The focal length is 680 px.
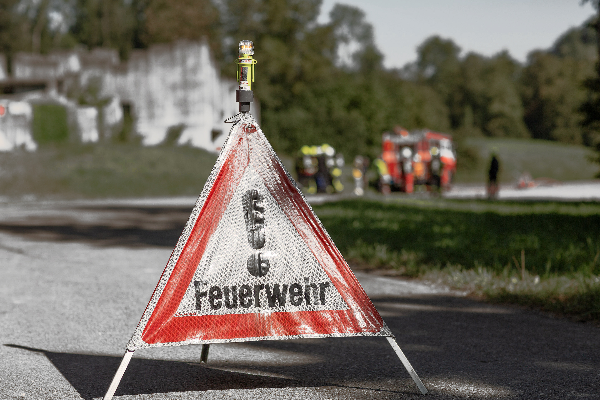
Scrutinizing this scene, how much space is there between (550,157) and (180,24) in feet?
120

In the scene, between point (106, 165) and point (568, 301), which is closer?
point (568, 301)

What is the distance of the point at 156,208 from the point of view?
20.5 metres

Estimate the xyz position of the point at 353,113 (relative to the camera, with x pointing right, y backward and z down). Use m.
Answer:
(4.43, -56.91, -7.21)

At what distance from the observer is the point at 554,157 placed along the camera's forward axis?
6506 centimetres

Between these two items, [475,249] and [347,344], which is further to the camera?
[475,249]

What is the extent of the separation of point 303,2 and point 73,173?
35015mm

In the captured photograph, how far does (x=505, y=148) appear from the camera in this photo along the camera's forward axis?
226 ft

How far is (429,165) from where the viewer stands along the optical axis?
28750 millimetres

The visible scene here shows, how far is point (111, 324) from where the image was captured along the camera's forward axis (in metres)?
5.66

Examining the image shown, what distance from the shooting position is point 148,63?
145 ft

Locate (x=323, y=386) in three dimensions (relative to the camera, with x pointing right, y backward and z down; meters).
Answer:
(0.14, -4.00, 1.09)

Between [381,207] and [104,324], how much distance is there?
10.4 m

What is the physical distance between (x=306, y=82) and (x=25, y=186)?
119 ft

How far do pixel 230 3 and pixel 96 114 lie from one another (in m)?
22.0

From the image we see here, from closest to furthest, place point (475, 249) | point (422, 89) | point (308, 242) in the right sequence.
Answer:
point (308, 242)
point (475, 249)
point (422, 89)

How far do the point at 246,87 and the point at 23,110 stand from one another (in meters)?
37.9

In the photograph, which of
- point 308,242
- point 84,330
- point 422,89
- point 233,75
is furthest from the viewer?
point 422,89

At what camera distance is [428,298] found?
694 cm

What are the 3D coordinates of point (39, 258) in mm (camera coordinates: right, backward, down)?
(-3720, -9719, 836)

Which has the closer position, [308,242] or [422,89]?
[308,242]

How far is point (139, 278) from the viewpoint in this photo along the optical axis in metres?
8.05

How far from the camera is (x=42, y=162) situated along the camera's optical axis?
3172cm
